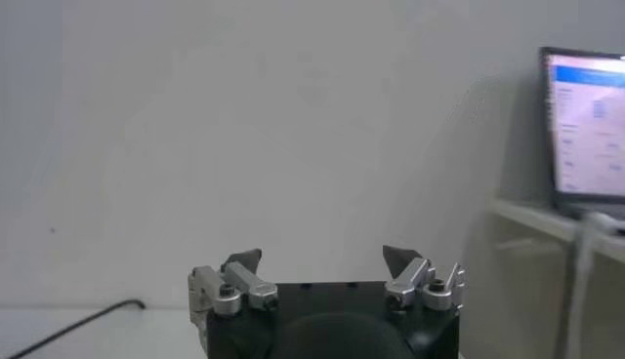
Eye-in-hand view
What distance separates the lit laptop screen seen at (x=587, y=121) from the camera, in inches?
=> 19.5 inches
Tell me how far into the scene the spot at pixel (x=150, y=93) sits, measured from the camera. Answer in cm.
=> 48.2 centimetres
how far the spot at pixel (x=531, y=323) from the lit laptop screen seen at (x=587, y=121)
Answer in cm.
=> 37.8 centimetres
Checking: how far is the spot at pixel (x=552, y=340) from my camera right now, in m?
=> 0.612 metres
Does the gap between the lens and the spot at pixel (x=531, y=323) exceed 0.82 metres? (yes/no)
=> no
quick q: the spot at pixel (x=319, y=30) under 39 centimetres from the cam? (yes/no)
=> no
